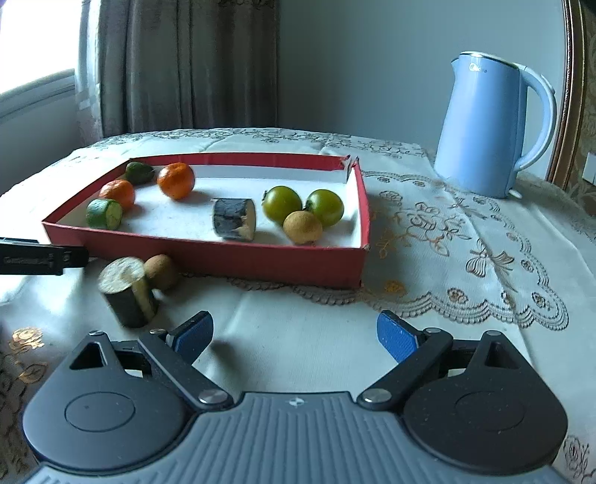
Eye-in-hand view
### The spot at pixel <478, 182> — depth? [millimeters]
358 mm.

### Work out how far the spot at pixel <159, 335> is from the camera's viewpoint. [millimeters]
90 mm.

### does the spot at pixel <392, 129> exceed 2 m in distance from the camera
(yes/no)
No.

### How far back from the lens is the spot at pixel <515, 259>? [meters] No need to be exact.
0.22 m.

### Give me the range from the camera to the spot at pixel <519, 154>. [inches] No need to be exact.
12 in.

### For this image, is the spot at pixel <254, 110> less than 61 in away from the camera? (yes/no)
Yes.

